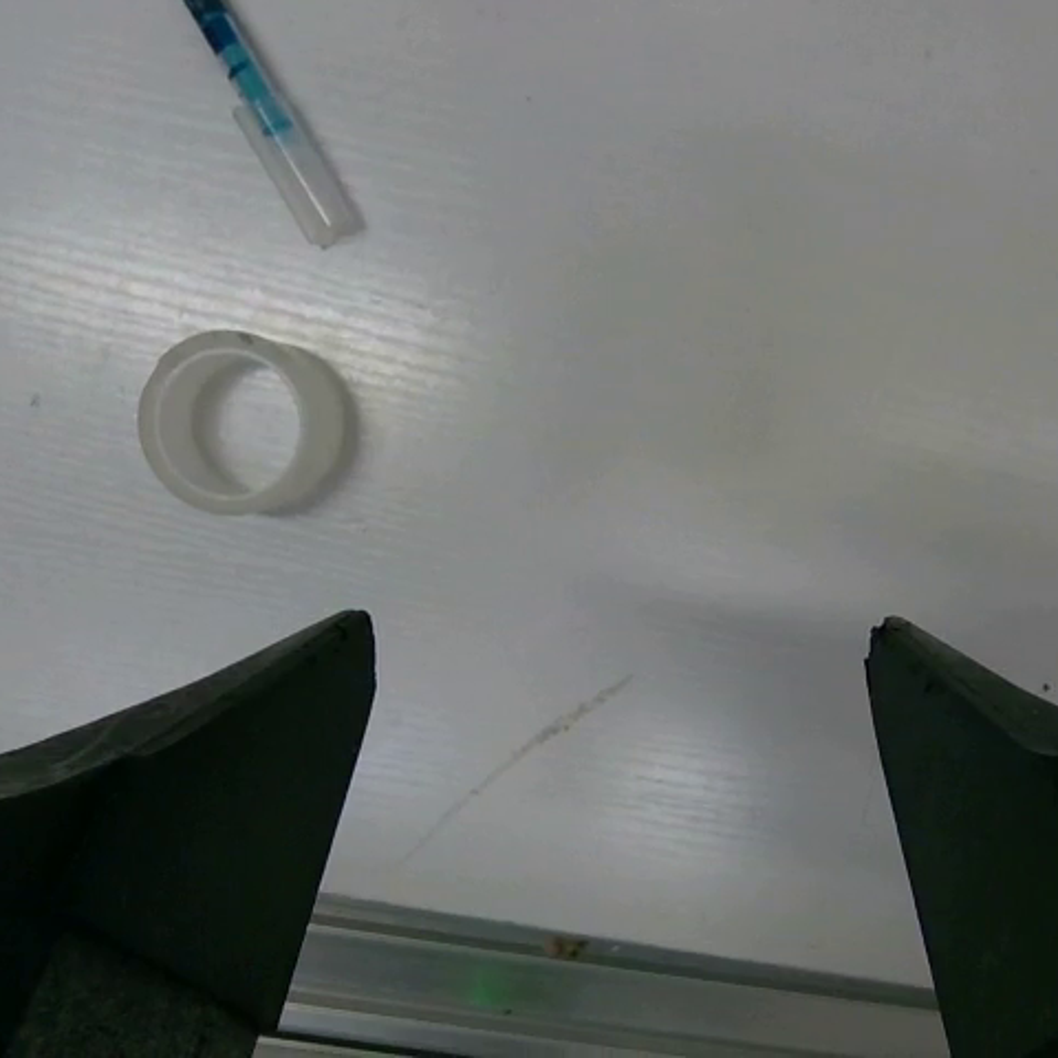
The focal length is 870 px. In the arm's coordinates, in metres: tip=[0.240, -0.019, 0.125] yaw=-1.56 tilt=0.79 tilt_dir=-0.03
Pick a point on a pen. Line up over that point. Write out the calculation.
Pen: at (276, 137)
Spot straight below the gripper: (622, 554)
Gap right in the picture ≈ -0.097 m
Gap up in the picture ≈ 0.120 m
Picture right, in the arm's axes = (cos(yaw), sin(yaw)) = (cos(-1.56), sin(-1.56)) = (0.011, -1.000)
Picture up, in the arm's axes = (-sin(yaw), cos(yaw)) = (1.000, 0.011)
Move = gap right × picture right + gap up × picture up = -0.097 × (0.011, -1.000) + 0.120 × (1.000, 0.011) = (0.119, 0.098) m
New position = tip + move = (0.240, -0.019) + (0.119, 0.098) = (0.359, 0.079) m
Length of the move = √(0.119² + 0.098²) = 0.154 m
Lined up to begin with (within 0.02 m)? 0.154 ≥ 0.02, so no
